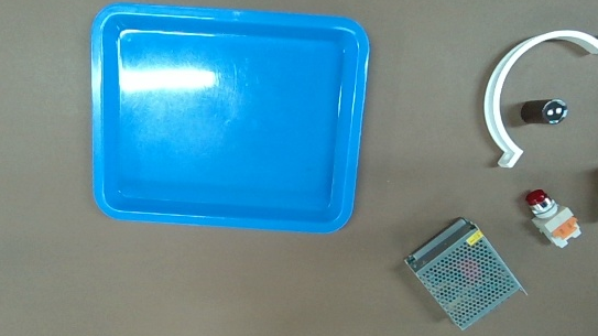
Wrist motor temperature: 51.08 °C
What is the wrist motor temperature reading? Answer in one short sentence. The wrist motor temperature is 51.08 °C.
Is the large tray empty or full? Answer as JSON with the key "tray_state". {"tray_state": "empty"}
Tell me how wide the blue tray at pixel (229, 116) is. 33.6cm
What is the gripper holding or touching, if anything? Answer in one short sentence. The gripper is not seen holding or touching anything.
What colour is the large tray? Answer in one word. Blue
